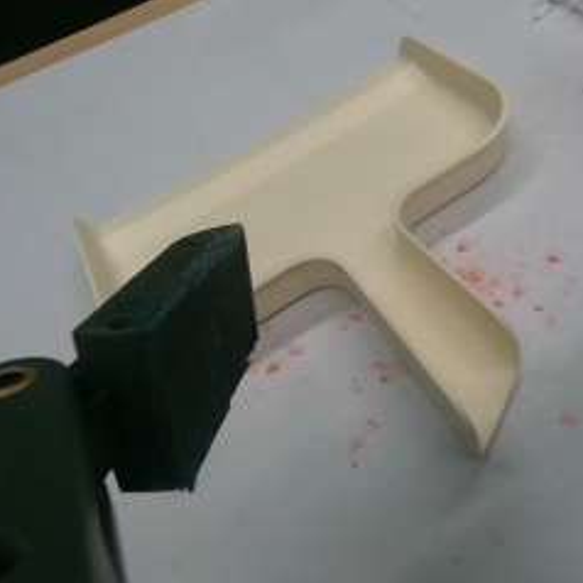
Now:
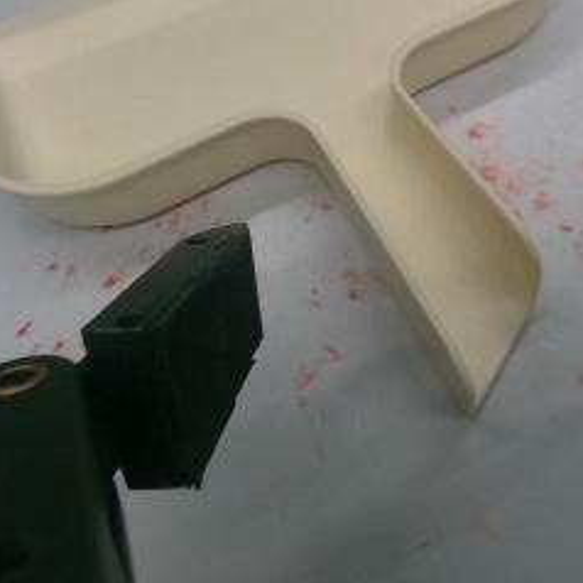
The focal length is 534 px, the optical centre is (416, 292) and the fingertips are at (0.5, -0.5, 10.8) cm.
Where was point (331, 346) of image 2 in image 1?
[372, 419]
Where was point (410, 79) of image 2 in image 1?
[407, 217]
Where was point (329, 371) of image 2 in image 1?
[372, 438]
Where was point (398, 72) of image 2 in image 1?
[397, 214]
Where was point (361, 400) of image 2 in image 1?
[397, 456]
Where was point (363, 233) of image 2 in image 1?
[385, 331]
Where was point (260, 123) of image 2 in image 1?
[303, 265]
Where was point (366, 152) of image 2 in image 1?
[381, 273]
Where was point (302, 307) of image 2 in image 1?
[347, 393]
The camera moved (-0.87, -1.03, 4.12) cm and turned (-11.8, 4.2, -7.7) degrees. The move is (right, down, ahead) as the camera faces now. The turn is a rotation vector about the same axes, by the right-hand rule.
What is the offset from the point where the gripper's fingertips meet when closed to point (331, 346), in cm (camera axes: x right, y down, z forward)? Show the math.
In image 1: (372, 419)
Lens distortion: small
Without the rotation = (372, 419) rotated by (11.8, -4.2, 7.7) degrees = (325, 298)
Disparity in y = 298 - 346 = -48 px
Pixels from centre = 298 - 292 = 6 px
Depth = (focal length · move down - pixels from centre · move ahead) / disparity = (534 · (-1.03) - 6 · 4.12) / (-48) = (-550.02 - 24.72) / (-48) = -574.74 / (-48) = 12.0 cm
Right of the camera = (x - centre x) · depth / focal length = (331 - 416) · 12.0 / 534 = -1.9 cm
Down from the camera = (y - centre y) · depth / focal length = (346 - 292) · 12.0 / 534 = 1.2 cm
From the fingertips = (right, down, depth) - fingertips = (-1.9, 1.2, 12.0) - (0.5, -0.5, 10.8) = (-2.4, 1.7, 1.2) cm
Between the fingers? no
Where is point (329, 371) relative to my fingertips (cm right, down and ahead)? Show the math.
In image 1: (372, 438)
Lens distortion: small
Without the rotation = (372, 438) rotated by (11.8, -4.2, 7.7) degrees = (323, 316)
Disparity in y = 316 - 371 = -55 px
Pixels from centre = 316 - 292 = 24 px
Depth = (focal length · move down - pixels from centre · move ahead) / disparity = (534 · (-1.03) - 24 · 4.12) / (-55) = (-550.02 - 98.88) / (-55) = -648.9 / (-55) = 11.8 cm
Right of the camera = (x - centre x) · depth / focal length = (329 - 416) · 11.8 / 534 = -1.9 cm
Down from the camera = (y - centre y) · depth / focal length = (371 - 292) · 11.8 / 534 = 1.7 cm
From the fingertips = (right, down, depth) - fingertips = (-1.9, 1.7, 11.8) - (0.5, -0.5, 10.8) = (-2.4, 2.2, 1.0) cm
Between the fingers? no
